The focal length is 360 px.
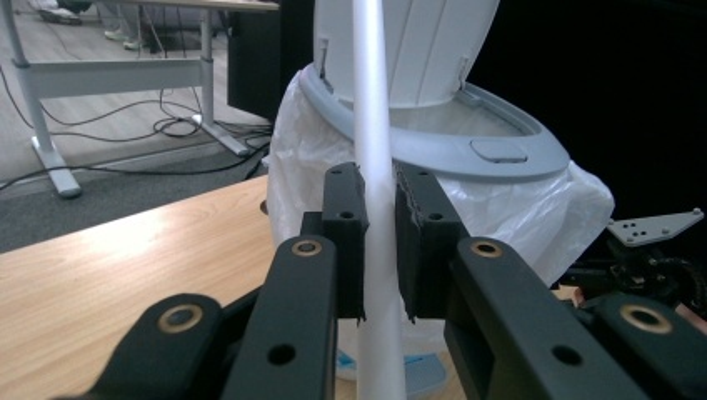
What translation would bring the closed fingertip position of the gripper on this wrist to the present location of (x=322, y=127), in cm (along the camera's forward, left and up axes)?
(13.3, 2.5, 4.4)

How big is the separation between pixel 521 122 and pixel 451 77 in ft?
0.285

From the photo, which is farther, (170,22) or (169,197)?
(170,22)

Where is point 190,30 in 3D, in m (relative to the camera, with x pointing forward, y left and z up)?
(2.927, 1.323, 1.381)

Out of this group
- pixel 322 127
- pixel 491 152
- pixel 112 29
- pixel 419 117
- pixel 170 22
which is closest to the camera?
pixel 491 152

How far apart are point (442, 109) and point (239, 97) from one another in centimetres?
192.0

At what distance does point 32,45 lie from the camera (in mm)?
2474

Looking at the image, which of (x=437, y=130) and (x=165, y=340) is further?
(x=437, y=130)

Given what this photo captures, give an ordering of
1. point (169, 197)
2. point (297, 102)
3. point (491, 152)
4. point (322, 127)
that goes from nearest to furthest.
point (491, 152), point (322, 127), point (297, 102), point (169, 197)

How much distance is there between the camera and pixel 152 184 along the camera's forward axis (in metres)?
1.519

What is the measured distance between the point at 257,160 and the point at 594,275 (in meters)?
1.657

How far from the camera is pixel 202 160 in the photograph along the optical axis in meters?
1.746

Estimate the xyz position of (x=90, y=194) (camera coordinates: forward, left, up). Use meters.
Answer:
(1.393, 1.019, 0.024)

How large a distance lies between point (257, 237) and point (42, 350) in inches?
9.32

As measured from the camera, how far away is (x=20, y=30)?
8.749ft

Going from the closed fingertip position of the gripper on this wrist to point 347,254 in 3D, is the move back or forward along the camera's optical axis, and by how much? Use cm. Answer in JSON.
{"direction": "back", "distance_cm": 2.2}

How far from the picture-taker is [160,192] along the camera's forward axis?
1490 millimetres

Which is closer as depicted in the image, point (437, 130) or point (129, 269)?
point (437, 130)

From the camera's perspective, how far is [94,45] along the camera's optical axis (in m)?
2.718

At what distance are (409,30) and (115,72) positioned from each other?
5.649 ft

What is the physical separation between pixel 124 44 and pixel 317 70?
334.0 centimetres

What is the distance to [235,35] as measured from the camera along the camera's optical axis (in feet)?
6.097

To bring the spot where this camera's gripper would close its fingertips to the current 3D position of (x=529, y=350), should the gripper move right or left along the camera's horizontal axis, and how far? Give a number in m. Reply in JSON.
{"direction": "right", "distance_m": 0.020}

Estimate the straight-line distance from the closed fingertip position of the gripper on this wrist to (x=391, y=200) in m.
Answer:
0.010

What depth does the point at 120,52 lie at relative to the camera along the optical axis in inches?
107.11

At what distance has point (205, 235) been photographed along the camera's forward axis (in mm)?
465

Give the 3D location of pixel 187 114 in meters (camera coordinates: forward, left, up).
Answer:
(2.132, 0.981, 0.510)
